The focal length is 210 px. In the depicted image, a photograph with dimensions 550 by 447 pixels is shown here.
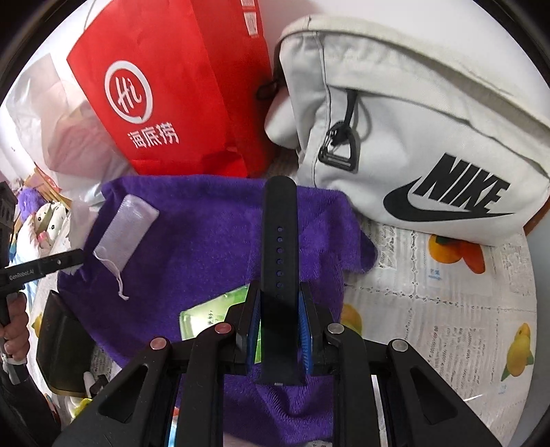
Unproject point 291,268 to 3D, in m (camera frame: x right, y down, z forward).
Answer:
(0.007, 0.018, 0.112)

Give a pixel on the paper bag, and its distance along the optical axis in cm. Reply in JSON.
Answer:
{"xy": [164, 103], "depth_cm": 15.2}

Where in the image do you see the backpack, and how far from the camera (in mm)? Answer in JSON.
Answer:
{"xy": [412, 120], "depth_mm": 108}

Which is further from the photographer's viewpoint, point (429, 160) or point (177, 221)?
point (177, 221)

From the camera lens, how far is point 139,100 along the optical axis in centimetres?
15.0

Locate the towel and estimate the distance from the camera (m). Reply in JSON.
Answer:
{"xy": [206, 240], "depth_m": 0.212}

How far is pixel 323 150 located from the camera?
159 millimetres

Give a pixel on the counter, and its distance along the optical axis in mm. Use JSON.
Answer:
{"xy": [447, 309], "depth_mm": 140}

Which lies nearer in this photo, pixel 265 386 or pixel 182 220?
pixel 265 386

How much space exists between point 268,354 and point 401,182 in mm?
148

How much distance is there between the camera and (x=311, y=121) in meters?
0.16

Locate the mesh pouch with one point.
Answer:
(127,230)

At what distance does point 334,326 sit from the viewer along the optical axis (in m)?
0.08

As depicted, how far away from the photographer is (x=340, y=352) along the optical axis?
0.06 m

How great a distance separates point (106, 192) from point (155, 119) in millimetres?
174

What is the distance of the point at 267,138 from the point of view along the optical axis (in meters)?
0.23

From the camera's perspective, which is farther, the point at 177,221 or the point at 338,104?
the point at 177,221

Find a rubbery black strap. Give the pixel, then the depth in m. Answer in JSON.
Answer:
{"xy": [278, 237], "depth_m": 0.117}

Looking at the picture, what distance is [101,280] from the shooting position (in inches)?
7.92

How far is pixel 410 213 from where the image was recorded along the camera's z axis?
15.7 cm

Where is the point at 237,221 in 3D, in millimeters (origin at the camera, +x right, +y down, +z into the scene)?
(-43, -13, 217)

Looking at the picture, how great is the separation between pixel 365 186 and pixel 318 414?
0.567 ft

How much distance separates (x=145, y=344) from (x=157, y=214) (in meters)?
0.16
